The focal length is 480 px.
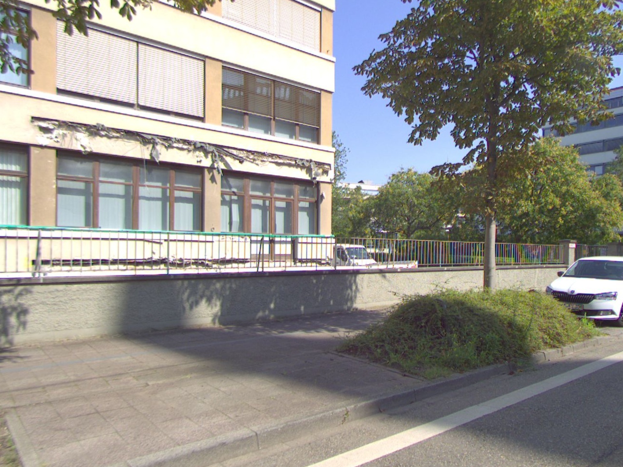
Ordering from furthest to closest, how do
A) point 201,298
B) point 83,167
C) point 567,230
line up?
point 567,230, point 83,167, point 201,298

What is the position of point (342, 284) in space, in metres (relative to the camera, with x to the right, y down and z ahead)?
(0.74, 1.14, 11.09)

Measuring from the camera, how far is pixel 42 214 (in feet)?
50.7

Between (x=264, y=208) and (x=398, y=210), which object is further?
(x=398, y=210)

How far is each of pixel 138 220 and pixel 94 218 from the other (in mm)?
1502

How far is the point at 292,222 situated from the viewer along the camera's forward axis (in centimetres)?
2164

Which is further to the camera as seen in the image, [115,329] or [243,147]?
[243,147]

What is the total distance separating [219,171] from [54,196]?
584 cm

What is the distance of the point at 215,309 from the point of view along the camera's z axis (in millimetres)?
9108

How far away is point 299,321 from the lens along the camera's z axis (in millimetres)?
9377

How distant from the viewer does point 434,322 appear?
6.91 meters

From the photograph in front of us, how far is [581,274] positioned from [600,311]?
2.08 meters

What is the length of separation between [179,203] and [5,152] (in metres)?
5.75

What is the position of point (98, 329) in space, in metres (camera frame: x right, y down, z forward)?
(-3.45, 1.51, 7.84)

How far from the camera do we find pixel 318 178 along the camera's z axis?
73.2 feet

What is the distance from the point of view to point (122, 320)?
8.05 m

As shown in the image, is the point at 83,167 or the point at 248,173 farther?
the point at 248,173

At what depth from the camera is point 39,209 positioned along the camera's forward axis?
1539 cm

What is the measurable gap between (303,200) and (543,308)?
15.5 meters

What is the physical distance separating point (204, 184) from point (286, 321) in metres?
10.8

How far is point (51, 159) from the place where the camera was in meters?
15.6

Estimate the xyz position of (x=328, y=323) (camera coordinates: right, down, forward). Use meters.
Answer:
(0.33, 1.69, 9.17)

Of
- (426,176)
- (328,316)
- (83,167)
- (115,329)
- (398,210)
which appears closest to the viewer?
(115,329)
